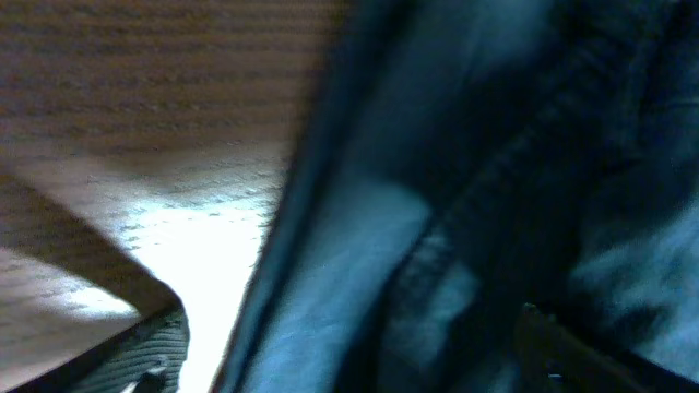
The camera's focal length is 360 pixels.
greater camera distance (pixel (60, 281), pixel (442, 231)) - Pixel (442, 231).
distance camera to pixel (166, 318) - 3.4 inches.
depth order pixel (170, 355) vs pixel (141, 56) - farther - Pixel (170, 355).
Distance (pixel (42, 332), pixel (141, 56)) - 2.6 inches.
camera range to pixel (218, 231) - 3.6 inches.
